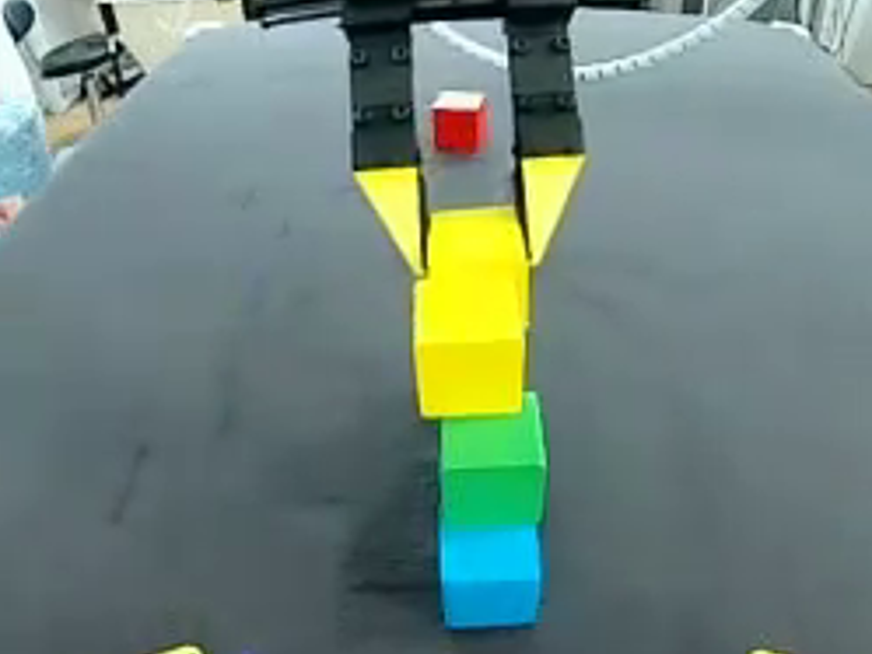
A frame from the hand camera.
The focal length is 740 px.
If you spun the picture half a turn, which of the yellow cube at (474, 340) or the green cube at (488, 456) would sit higher in the frame?
The green cube

Treated as a south-up map, would the green cube at (488, 456) lie to the south of the yellow cube at (474, 340)?
No

